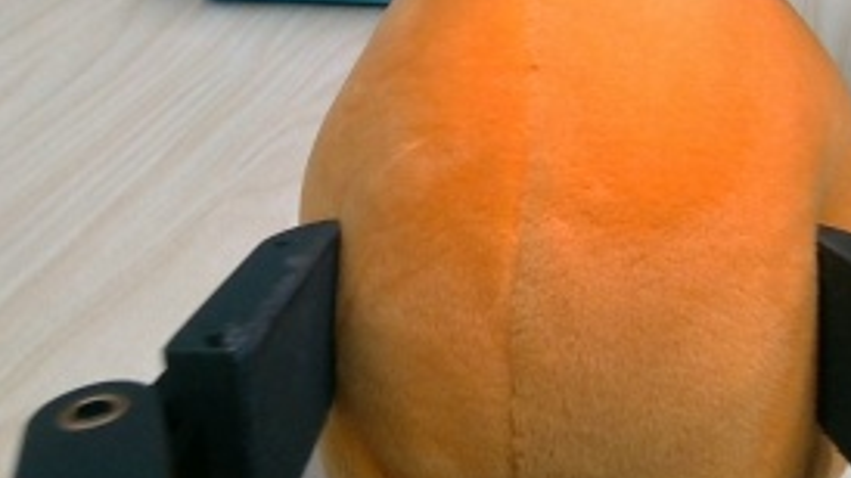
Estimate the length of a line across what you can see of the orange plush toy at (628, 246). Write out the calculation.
Real size ~ 5.7 cm
Endpoints: (346, 246), (815, 246)
Size in the image = 815 - 346 = 469 px
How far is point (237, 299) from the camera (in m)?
0.07
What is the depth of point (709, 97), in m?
0.08
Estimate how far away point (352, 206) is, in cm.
8.2
